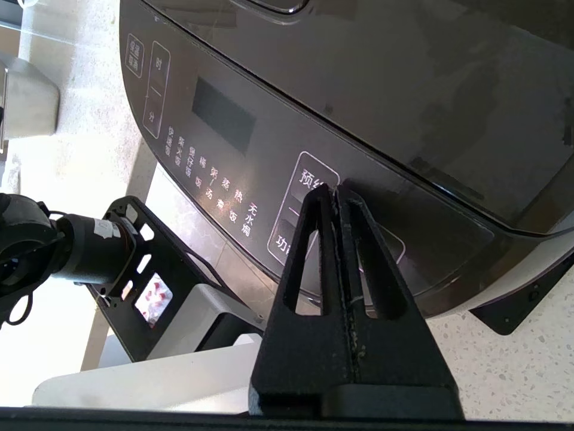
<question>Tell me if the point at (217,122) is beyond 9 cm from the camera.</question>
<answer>yes</answer>
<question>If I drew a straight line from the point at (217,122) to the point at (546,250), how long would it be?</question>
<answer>12.6 cm</answer>
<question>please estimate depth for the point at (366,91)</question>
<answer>11.2 cm</answer>
